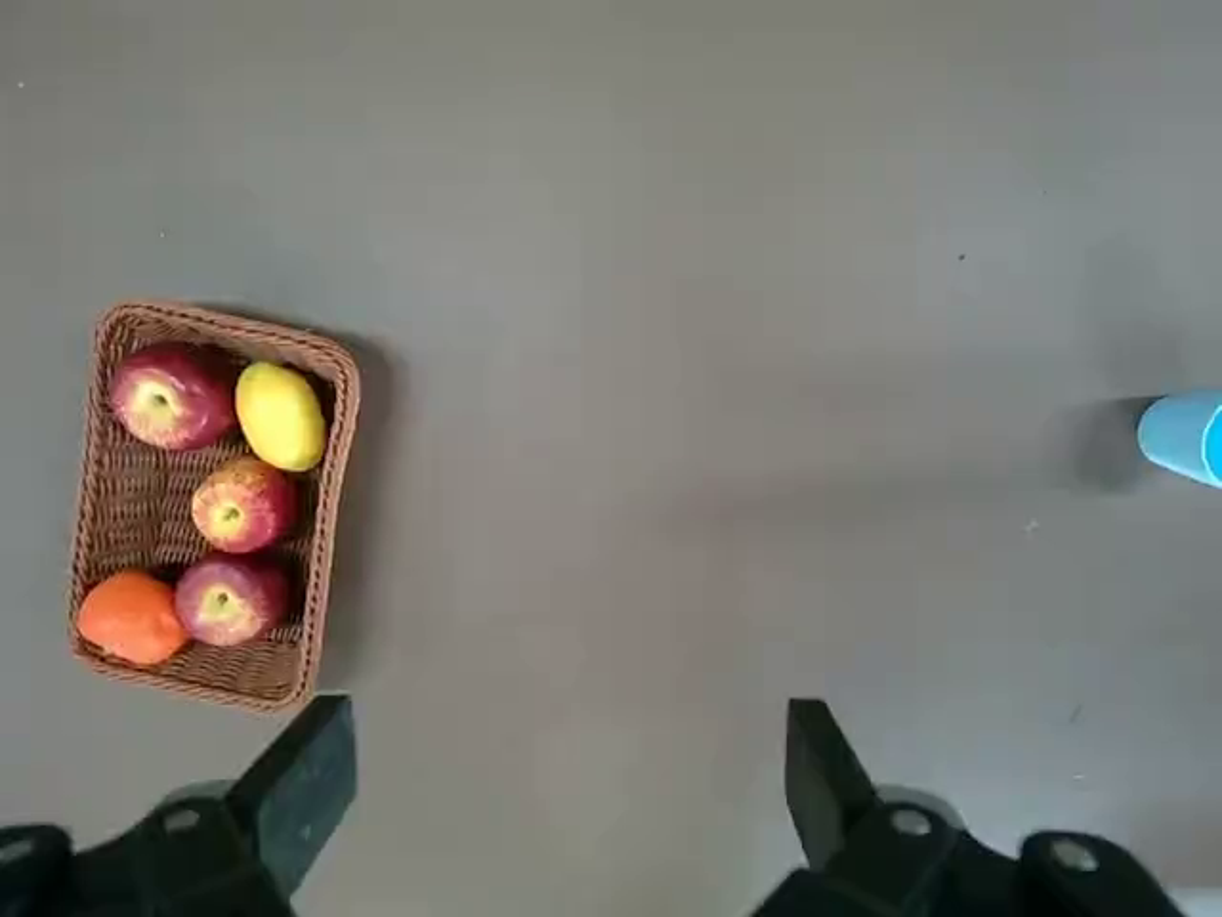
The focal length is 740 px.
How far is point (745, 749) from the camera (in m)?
0.643
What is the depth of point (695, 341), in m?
0.585
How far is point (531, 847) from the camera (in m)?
0.663
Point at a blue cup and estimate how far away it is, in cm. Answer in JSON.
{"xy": [1188, 434], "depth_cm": 52.0}
